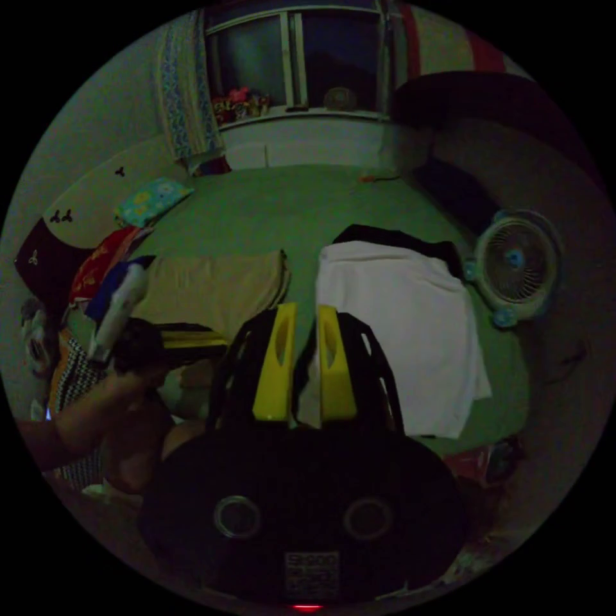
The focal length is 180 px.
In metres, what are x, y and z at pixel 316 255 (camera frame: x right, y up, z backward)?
(0.019, 0.167, -0.498)

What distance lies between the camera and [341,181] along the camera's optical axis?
86.3cm

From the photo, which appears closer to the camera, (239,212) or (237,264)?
(237,264)

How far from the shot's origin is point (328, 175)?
943 mm

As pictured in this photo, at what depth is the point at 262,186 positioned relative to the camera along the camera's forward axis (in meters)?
0.88

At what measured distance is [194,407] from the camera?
29.7cm

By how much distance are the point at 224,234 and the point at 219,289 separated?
29.2 centimetres

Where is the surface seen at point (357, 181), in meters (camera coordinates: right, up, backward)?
(0.280, 0.780, -0.869)

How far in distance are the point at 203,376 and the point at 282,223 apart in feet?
1.82

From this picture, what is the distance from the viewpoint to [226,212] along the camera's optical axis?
719 mm

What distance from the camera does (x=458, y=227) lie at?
0.62 meters

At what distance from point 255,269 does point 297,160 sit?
4.275 feet

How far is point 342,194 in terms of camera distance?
755 millimetres

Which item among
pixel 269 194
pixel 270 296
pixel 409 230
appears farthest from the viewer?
pixel 269 194

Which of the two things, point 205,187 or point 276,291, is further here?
point 205,187

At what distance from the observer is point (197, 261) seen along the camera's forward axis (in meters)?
0.52

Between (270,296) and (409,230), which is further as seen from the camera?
(409,230)

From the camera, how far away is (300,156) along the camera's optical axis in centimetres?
111.5

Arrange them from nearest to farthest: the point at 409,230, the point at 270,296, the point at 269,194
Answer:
1. the point at 270,296
2. the point at 409,230
3. the point at 269,194

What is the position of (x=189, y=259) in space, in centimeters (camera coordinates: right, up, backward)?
(-41.4, 18.8, -52.6)

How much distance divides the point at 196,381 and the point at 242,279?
0.28 metres

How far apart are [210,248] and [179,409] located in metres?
0.52

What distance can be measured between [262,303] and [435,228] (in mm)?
750
